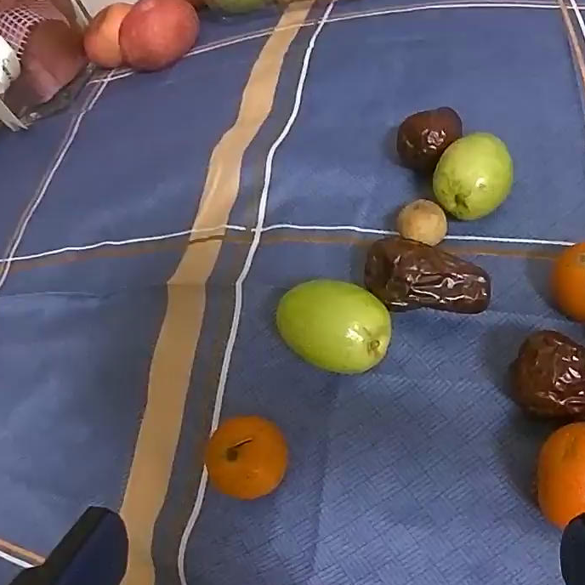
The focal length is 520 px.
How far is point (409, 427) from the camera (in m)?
0.216
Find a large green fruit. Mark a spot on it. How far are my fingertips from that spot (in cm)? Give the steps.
Where the fingertips would meet: at (337, 493), depth ≈ 13.1 cm
Large green fruit: at (332, 325), depth ≈ 21.0 cm
Ahead = object depth - fingertip depth = 21.0 - 13.1 = 7.9 cm
Right of the fingertips ≈ -0.2 cm
Down from the fingertips ≈ -4.8 cm
Straight-line distance = √(ahead² + right² + down²) = √(7.9² + (-0.2)² + (-4.8)²) = 9.2 cm
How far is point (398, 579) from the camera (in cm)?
19.2
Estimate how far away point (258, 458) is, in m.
0.207
